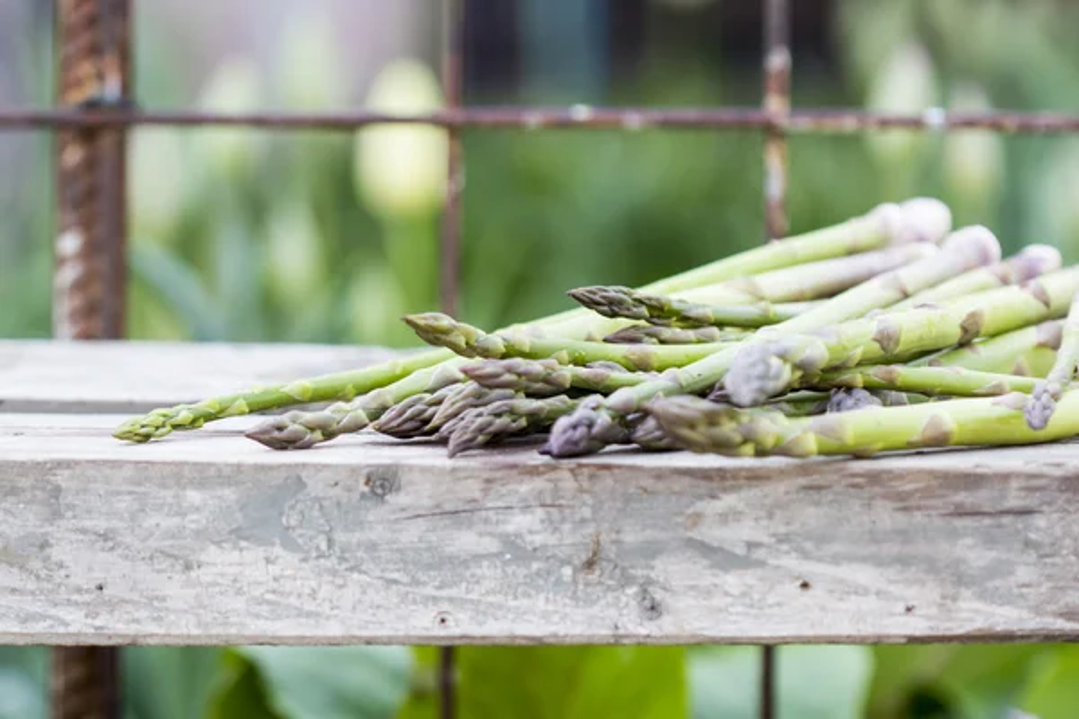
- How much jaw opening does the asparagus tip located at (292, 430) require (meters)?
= 0.009
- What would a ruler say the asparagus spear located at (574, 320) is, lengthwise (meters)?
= 0.228
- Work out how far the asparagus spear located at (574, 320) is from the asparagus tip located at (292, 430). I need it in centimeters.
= 8.1
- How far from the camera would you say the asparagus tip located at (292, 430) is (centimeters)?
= 47.9
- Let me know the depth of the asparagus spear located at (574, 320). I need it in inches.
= 20.3
